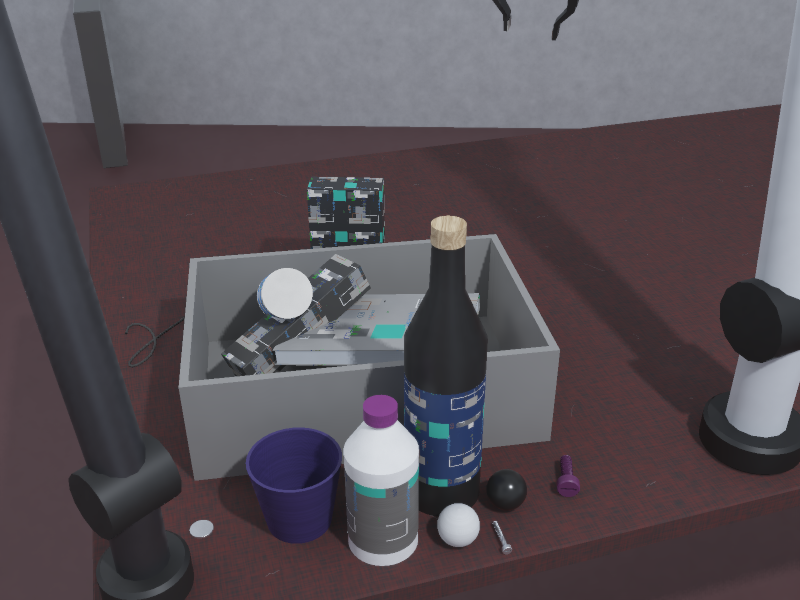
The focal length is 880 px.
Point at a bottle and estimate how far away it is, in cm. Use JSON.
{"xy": [285, 293], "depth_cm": 95.6}
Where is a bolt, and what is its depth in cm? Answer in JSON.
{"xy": [567, 479], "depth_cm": 87.3}
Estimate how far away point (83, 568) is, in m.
1.906
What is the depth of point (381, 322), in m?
0.992
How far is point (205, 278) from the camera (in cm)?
107.1
